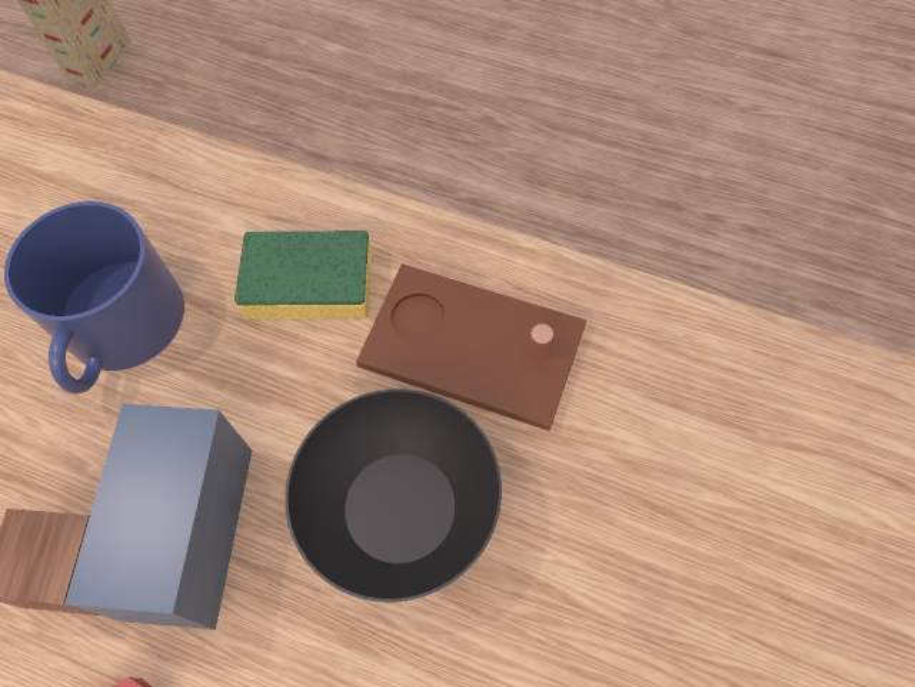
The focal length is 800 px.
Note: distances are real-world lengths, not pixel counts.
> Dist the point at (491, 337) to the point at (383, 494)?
Approx. 5in
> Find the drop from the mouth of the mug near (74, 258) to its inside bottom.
Approx. 3in
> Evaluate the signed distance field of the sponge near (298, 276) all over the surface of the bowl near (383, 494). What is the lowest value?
Approx. 3in
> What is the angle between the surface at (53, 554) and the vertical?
Approx. 90°
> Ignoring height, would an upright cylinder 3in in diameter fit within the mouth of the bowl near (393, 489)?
Yes
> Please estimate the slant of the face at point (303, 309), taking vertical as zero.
Approx. 1°
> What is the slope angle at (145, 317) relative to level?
Approx. 90°
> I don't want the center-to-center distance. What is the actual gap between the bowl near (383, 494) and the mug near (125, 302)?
Approx. 6in
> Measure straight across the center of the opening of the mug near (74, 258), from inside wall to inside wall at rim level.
Approx. 3in
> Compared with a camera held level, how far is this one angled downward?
Approx. 64°
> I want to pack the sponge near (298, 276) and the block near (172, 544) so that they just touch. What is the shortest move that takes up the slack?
Approx. 4in
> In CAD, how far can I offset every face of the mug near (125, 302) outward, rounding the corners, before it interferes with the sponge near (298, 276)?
Approx. 2in
